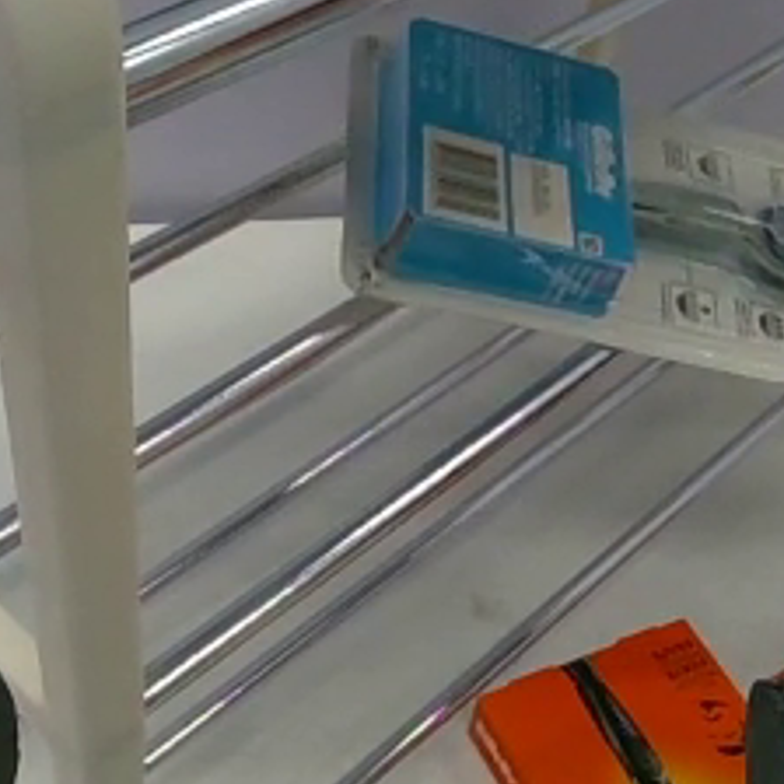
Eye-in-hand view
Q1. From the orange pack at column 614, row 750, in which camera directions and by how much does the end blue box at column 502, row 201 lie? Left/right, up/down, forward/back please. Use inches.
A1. Left: 1.9in, up: 6.9in, back: 4.9in.

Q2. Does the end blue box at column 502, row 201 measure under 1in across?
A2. Nope.

